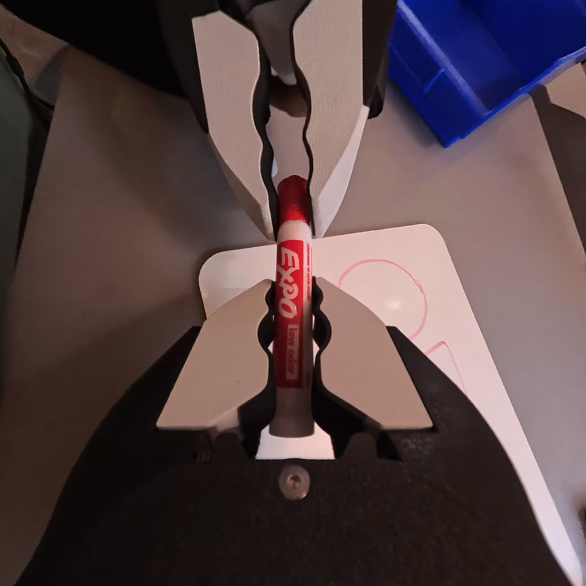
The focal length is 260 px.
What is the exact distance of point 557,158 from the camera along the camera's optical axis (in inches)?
14.85

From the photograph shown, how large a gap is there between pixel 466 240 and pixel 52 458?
1.177 ft

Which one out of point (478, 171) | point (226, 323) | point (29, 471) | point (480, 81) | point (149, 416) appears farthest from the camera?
point (480, 81)

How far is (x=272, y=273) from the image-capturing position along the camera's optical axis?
7.60 inches

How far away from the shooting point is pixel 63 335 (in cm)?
14.6

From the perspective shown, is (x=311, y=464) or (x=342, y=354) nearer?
(x=311, y=464)

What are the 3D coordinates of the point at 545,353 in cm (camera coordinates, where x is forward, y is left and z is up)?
(25.9, -25.5, -6.1)

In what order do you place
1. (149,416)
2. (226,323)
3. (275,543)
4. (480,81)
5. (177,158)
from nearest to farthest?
1. (275,543)
2. (149,416)
3. (226,323)
4. (177,158)
5. (480,81)

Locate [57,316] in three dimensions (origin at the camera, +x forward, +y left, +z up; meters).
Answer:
(0.147, 0.132, -0.014)

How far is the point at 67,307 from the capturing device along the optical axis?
15.0 cm

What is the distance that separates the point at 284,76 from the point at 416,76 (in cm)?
21.6

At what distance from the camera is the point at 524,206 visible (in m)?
0.319

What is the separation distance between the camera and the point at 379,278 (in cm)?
22.1

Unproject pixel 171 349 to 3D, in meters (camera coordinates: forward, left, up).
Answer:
(0.085, 0.039, -0.018)

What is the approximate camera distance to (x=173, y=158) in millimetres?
195

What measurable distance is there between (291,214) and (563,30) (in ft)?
1.755

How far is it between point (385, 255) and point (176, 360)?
0.647 ft

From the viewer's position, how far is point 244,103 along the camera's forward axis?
113 mm

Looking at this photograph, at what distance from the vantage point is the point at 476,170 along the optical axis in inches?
12.19

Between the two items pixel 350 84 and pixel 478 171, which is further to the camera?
pixel 478 171

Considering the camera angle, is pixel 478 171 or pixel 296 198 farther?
pixel 478 171

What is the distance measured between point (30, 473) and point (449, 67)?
16.74 inches

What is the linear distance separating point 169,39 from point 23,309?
6.00 inches
